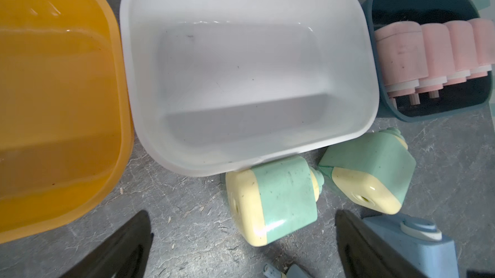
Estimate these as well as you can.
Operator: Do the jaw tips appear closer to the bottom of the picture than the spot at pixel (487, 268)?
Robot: no
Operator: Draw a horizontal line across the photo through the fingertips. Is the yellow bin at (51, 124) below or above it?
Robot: above
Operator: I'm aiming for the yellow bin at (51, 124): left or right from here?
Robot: left
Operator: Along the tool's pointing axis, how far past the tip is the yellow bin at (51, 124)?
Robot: 82 mm
